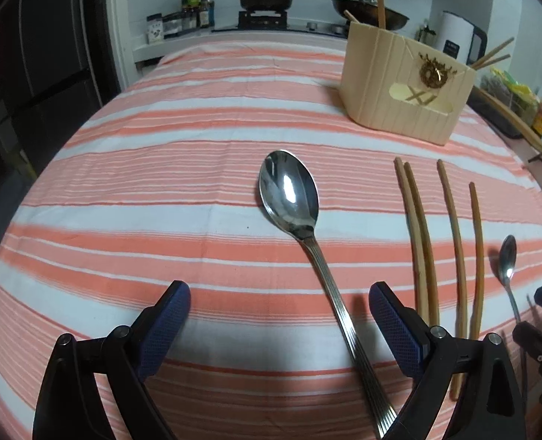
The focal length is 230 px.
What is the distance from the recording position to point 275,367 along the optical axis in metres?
0.10

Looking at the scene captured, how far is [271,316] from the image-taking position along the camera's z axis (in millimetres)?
114

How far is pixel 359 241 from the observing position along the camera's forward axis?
145mm

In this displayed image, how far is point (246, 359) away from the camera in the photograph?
0.10 meters

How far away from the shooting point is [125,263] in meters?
0.13

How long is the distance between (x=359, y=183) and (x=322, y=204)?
44mm

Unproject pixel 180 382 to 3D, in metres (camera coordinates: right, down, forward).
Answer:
(-0.047, 0.082, 0.088)

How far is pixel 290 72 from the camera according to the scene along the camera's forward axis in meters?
0.36

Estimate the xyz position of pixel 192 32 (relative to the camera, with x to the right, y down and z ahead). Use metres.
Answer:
(-0.320, -0.746, 0.646)

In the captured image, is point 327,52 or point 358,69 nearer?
point 358,69

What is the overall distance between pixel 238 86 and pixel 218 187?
0.23 m

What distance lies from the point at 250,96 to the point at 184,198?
19.6 cm

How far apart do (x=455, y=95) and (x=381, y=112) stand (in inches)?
4.31

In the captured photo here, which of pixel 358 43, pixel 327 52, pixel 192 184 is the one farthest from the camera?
pixel 327 52

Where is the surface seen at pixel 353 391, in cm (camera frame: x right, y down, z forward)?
(4.1, 8.8, 8.7)

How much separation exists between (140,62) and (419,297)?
87.9cm

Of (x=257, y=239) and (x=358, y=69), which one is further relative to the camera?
(x=358, y=69)

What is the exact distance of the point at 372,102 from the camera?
0.716 feet

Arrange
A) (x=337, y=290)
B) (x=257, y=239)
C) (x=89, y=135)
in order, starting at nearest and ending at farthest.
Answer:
(x=337, y=290) → (x=257, y=239) → (x=89, y=135)

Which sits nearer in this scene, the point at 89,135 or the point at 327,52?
the point at 89,135

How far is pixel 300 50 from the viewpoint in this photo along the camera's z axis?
0.48 m

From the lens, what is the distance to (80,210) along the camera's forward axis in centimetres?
15.5

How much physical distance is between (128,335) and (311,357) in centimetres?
8.6
